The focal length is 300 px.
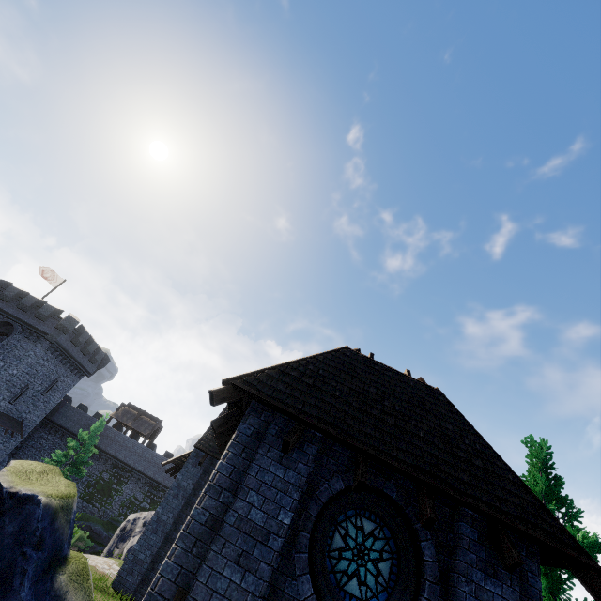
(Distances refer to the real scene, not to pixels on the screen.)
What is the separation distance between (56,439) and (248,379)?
1908 inches

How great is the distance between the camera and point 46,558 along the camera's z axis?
445 cm

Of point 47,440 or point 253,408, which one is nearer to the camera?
point 253,408

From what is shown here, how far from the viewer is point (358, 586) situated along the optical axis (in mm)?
5074

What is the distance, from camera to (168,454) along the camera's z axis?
143 ft

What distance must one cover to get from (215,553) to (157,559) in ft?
41.5

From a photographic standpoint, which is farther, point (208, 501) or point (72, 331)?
point (72, 331)

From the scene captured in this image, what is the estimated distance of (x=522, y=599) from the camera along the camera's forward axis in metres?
4.99

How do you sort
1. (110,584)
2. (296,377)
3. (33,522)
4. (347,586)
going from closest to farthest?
(33,522) < (347,586) < (296,377) < (110,584)

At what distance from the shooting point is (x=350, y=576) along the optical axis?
16.9 ft

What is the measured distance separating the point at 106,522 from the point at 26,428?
14599 mm

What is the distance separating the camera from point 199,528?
4887mm

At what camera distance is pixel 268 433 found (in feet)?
18.8

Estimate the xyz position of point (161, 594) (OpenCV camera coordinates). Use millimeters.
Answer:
(-2020, 4294, 4383)

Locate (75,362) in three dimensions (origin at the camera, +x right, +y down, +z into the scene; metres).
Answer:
(-27.95, 7.64, 37.34)

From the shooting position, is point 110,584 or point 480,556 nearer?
point 480,556

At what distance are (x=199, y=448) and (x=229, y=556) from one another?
12382mm

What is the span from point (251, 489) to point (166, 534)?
501 inches

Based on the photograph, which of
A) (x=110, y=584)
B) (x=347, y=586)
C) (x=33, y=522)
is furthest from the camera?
(x=110, y=584)

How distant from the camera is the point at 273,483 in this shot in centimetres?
525

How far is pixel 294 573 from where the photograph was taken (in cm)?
483

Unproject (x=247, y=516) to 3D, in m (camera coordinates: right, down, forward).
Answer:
(-0.87, 3.53, 4.92)

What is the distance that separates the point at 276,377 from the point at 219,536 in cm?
285
